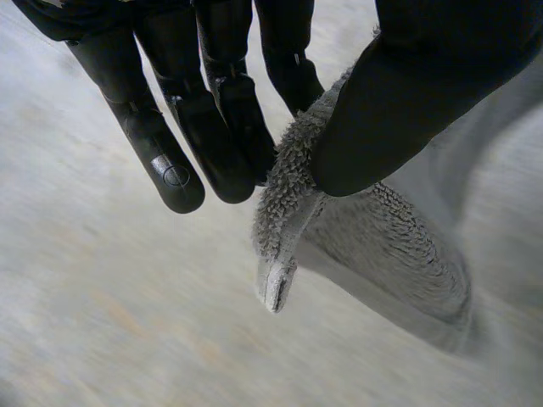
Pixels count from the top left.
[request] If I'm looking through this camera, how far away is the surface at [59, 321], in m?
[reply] About 0.554 m.
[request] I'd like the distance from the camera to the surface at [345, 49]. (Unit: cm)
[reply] The camera is 63.1 cm from the surface at [345, 49].
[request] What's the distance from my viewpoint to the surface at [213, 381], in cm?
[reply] About 49.9 cm from the camera.
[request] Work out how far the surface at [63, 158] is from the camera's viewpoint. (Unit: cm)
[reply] The surface at [63, 158] sits about 64.3 cm away.
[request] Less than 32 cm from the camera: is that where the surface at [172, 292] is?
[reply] no
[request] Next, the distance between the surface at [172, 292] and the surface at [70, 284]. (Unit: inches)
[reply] ~7.3 in
